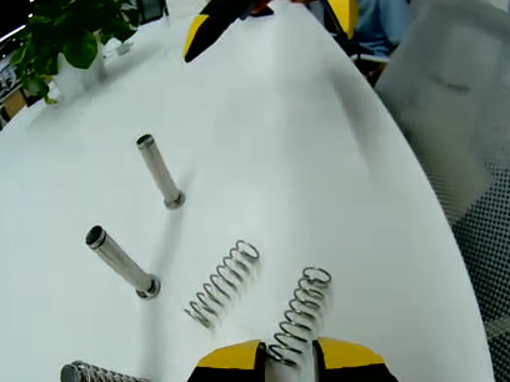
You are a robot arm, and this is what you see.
- Edge to edge, how wide is the coil spring at [305, 306]?
- 1.6 centimeters.
